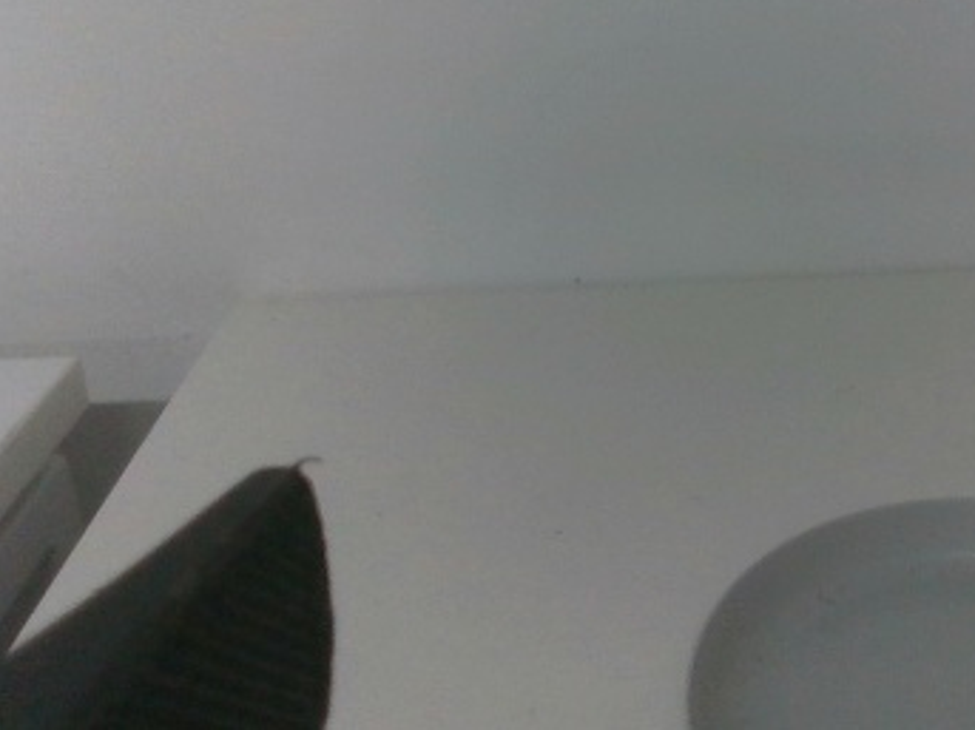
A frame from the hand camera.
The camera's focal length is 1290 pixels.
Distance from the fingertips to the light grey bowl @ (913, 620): 31.3 cm.
